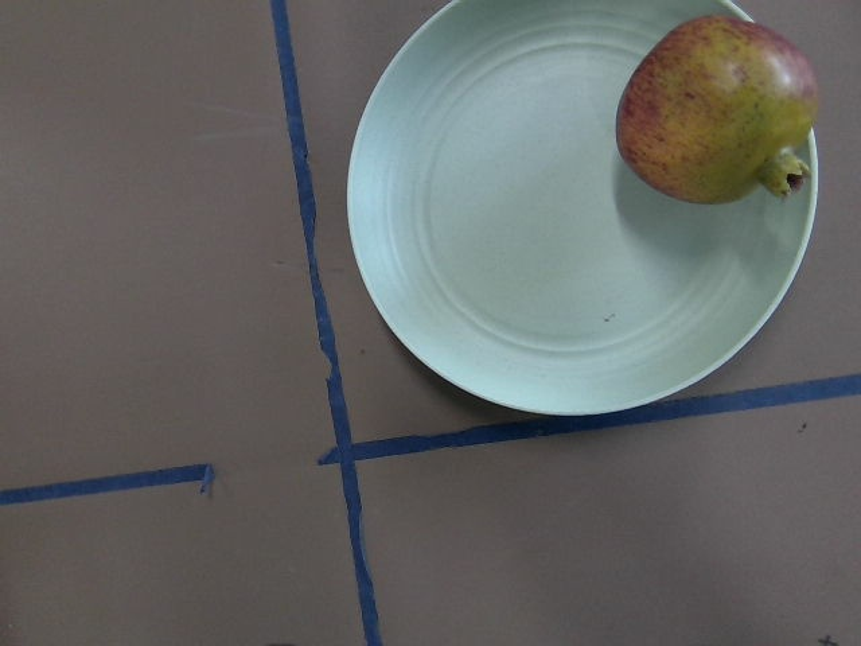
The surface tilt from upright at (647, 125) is 44 degrees.
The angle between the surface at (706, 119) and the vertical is 69 degrees.
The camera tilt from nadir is 14 degrees.
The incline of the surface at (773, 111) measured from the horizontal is 13 degrees.
